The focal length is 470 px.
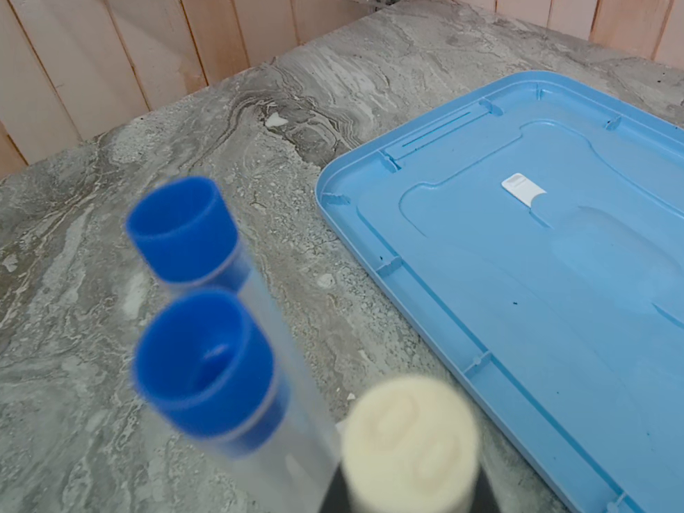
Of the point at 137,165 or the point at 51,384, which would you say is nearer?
the point at 51,384

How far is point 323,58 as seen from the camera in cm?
47.2

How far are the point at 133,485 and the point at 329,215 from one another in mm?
164

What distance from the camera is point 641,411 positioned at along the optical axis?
202mm

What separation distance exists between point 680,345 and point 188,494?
0.777ft

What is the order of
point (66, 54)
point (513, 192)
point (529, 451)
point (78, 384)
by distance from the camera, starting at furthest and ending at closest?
point (66, 54), point (513, 192), point (78, 384), point (529, 451)

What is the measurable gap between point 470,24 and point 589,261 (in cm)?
34.1

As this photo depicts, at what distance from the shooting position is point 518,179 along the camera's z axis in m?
0.306

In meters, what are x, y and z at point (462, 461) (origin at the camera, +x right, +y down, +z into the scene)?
(0.013, 0.020, 0.051)

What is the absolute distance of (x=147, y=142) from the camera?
1.340 feet

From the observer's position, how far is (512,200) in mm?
295

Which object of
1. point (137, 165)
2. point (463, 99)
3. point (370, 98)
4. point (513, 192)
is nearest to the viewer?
point (513, 192)

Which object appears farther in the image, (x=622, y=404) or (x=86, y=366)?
(x=86, y=366)

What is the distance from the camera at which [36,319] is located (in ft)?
0.981

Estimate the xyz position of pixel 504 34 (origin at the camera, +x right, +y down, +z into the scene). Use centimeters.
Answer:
(17.7, -22.7, 46.6)

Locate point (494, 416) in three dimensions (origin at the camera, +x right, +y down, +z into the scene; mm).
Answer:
(69, 66, 209)

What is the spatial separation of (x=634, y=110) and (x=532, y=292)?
7.41 inches

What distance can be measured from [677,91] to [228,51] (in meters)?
0.470

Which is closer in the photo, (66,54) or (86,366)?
(86,366)

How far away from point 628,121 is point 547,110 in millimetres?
62

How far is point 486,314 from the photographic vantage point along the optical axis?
0.246 metres

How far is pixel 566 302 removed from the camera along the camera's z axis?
24.2 cm

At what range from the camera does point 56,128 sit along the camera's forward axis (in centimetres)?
48.0
